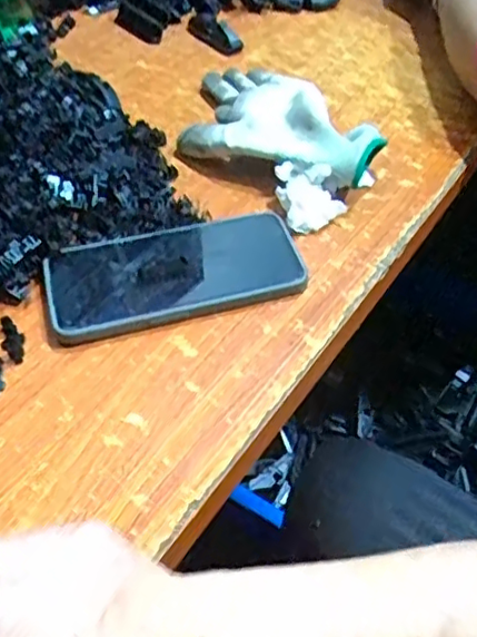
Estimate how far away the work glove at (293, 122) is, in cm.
53.9
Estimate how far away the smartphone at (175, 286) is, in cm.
44.2
